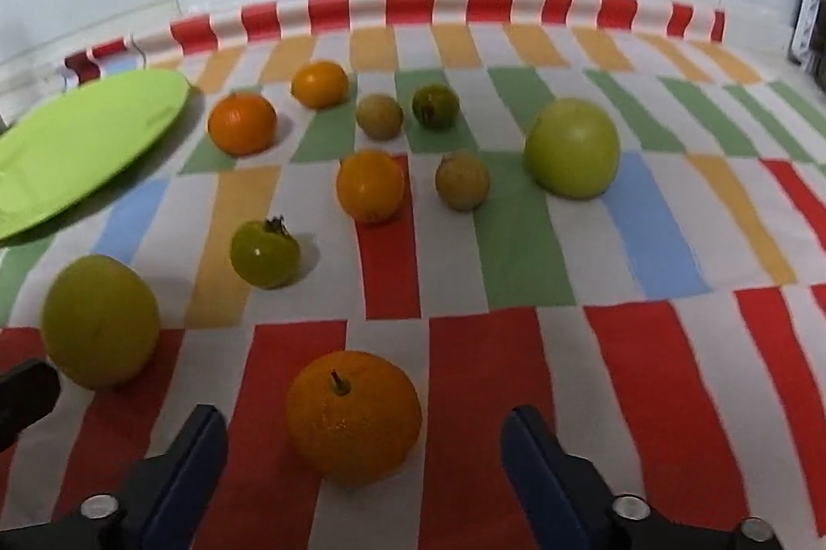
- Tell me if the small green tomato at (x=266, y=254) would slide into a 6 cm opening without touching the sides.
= Yes.
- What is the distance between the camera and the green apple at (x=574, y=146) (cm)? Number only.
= 19.8
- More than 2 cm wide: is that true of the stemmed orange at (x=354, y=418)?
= Yes.
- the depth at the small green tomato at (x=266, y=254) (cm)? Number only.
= 18.8
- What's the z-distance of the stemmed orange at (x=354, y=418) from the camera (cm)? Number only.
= 12.4
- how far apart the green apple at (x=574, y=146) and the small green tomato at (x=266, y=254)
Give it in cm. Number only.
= 14.5
